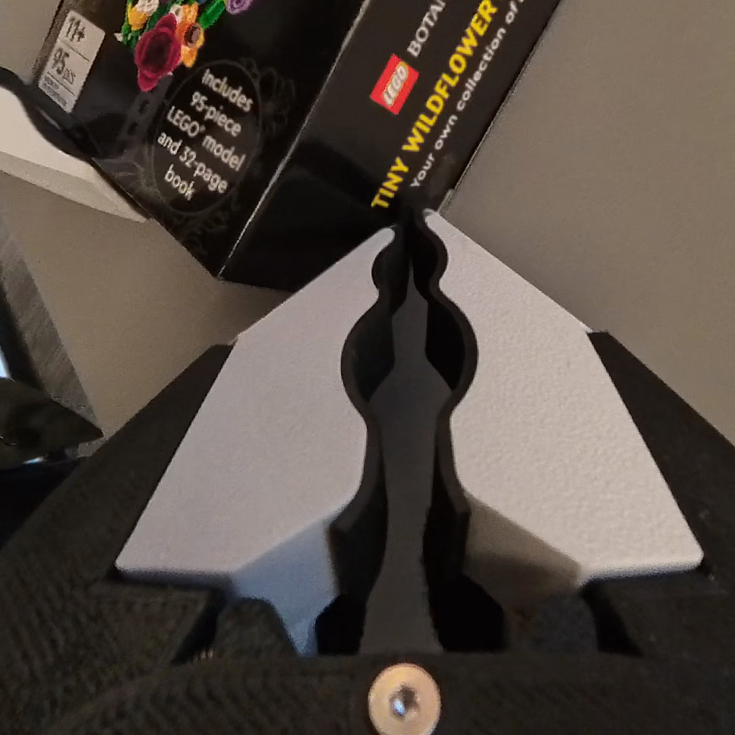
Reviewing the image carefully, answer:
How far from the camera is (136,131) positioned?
148 millimetres

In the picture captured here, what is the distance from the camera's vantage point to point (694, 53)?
0.123 m

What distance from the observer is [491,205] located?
0.503 feet

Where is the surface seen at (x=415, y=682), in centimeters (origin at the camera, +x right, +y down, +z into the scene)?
(0.4, 2.6, 5.7)

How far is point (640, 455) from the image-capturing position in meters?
0.077

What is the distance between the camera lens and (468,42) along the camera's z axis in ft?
0.423

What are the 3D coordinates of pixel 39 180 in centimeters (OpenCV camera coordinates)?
(-8.5, -5.0, 16.2)

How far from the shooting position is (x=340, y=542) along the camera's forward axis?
0.245 ft

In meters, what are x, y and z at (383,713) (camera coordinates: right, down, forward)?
(0.002, 0.028, 0.056)

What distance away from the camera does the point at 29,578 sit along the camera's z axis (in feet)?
0.231

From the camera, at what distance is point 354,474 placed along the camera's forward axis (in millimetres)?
77

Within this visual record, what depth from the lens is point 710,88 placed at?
12.2 cm
